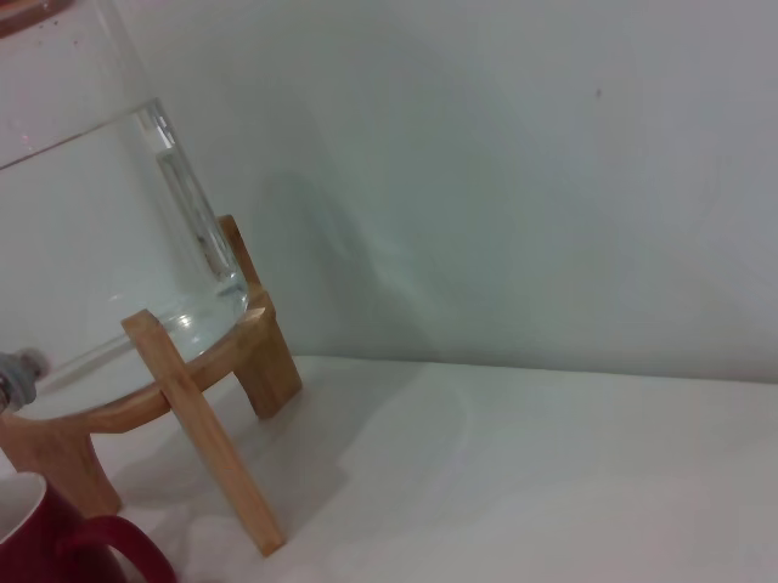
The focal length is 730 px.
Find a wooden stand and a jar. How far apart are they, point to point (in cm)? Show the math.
Wooden stand: at (52, 448), depth: about 46.4 cm
Jar: at (112, 236), depth: about 36.5 cm
Offset in the image plane: about 14.6 cm
Depth offset = 46.4 - 36.5 = 9.9 cm
Total distance = sqrt(offset in the image plane^2 + depth offset^2) = sqrt(14.6^2 + 9.9^2) = 17.6 cm
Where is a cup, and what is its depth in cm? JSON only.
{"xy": [50, 545], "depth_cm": 34.5}
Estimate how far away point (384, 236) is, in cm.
49.7
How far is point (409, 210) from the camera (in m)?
0.47
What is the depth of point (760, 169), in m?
0.35
